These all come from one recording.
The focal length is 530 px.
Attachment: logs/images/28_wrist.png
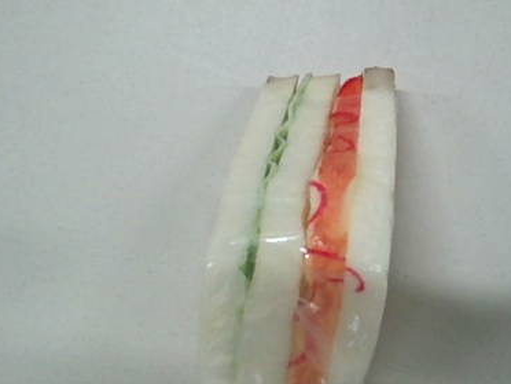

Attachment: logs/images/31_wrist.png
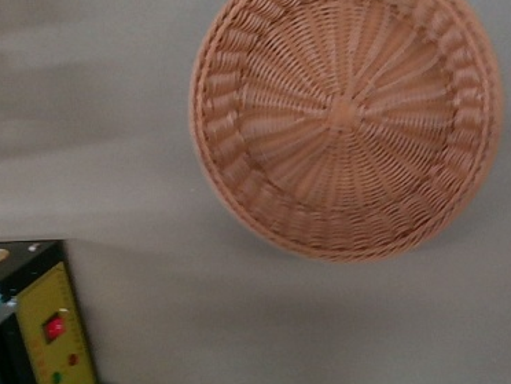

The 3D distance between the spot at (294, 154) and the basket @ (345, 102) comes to eight centimetres.
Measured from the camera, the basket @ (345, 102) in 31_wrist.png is fifty-four centimetres away.
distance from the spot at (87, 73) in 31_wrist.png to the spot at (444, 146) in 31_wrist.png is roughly thirty-eight centimetres
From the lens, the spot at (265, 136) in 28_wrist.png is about seventeen centimetres away.
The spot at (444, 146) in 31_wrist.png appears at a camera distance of fifty-three centimetres.
